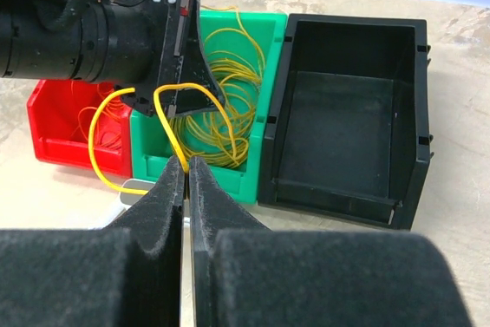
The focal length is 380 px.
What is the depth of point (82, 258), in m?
0.033
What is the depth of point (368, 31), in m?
0.348
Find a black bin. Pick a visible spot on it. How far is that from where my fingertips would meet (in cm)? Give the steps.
Where the fingertips would meet: pixel (186, 163), depth ≈ 15.0 cm
Black bin: pixel (345, 140), depth ≈ 37.0 cm
Forward = object depth - fingertip depth = 37.0 - 15.0 = 22.0 cm
Right of the fingertips ≈ 15.4 cm
Down from the fingertips ≈ 0.0 cm
Straight-line distance = √(forward² + right² + down²) = √(22.0² + 15.4² + 0.0²) = 26.9 cm
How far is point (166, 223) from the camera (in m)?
0.081
